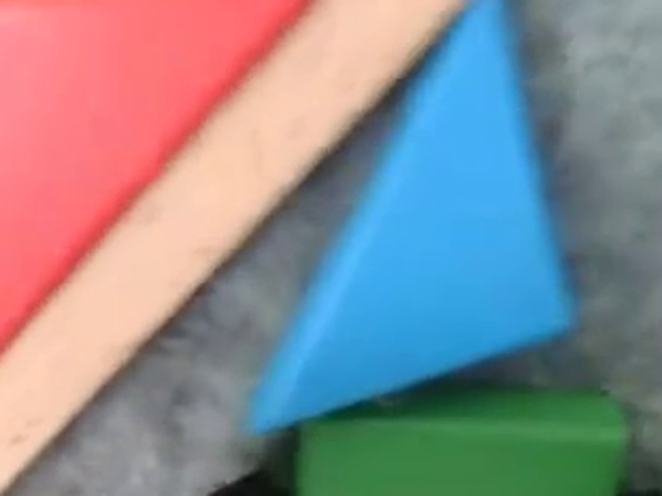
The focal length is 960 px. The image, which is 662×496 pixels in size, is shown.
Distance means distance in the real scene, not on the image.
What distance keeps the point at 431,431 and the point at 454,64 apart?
4.2cm

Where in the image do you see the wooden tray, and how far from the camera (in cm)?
[169,267], 9.2 cm

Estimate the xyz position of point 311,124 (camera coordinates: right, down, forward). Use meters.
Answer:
(-0.002, -0.011, 0.086)

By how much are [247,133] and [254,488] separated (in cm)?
4.6

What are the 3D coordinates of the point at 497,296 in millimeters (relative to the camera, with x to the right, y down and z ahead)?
(16, 5, 93)

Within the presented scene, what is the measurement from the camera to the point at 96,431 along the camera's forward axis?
0.111 metres

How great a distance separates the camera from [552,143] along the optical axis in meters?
0.095

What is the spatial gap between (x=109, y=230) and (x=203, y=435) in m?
0.031

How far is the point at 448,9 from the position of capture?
83 millimetres

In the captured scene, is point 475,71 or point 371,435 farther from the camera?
point 371,435

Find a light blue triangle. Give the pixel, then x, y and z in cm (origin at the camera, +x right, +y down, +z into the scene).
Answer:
(435, 248), at (1.0, 0.0, 9.1)

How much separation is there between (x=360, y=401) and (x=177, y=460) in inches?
0.92

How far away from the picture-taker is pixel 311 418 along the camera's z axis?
0.106 metres

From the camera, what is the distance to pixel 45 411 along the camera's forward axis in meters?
0.100

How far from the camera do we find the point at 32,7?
83 millimetres

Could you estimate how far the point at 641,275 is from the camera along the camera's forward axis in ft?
0.328

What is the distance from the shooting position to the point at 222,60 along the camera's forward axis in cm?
8.4
